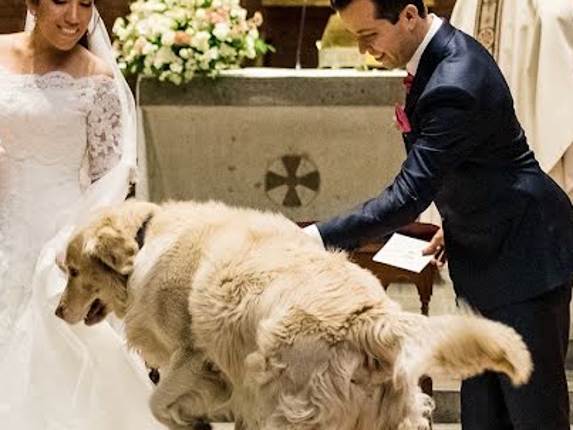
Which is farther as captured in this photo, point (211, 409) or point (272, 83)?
point (272, 83)

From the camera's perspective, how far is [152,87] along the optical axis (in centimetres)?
722

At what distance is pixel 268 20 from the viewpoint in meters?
12.6

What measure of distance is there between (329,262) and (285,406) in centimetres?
31

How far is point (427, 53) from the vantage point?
3.84 m

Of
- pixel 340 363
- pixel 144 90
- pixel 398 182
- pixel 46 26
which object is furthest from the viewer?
pixel 144 90

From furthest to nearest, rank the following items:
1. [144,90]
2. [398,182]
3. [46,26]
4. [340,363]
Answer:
[144,90], [46,26], [398,182], [340,363]

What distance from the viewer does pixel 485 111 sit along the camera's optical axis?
3781 mm

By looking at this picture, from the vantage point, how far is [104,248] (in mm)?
3225

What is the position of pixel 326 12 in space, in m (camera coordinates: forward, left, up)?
(12.83, -0.32, 1.65)

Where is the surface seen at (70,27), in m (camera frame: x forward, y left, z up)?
(4.47, 0.62, 0.54)

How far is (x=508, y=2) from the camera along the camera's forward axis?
7.72 metres

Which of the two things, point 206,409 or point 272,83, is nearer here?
point 206,409

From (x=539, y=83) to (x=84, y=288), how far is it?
4826mm

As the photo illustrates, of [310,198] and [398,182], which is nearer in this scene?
[398,182]

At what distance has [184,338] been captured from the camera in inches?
125

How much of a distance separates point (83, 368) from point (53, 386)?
42 cm

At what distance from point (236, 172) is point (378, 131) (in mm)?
691

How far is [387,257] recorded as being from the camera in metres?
4.31

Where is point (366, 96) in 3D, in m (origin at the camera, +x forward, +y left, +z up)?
(7.37, -0.37, 0.55)

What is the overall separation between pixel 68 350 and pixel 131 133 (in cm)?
77

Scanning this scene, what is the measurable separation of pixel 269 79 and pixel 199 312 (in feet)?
14.0

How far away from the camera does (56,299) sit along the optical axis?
14.1ft
